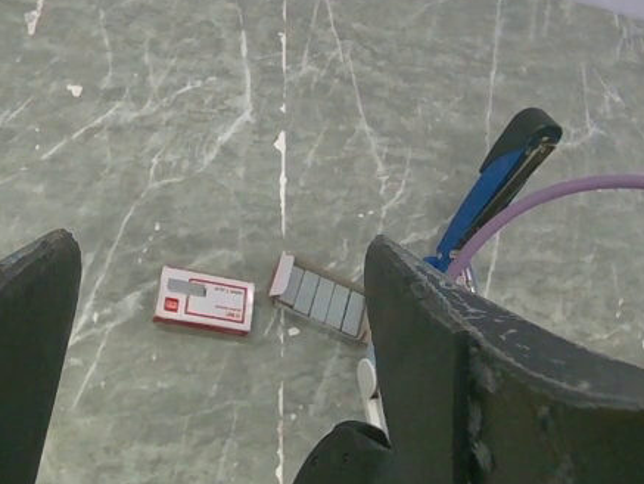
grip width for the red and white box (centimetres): 3.9
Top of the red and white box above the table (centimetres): 1.7
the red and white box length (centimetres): 6.7
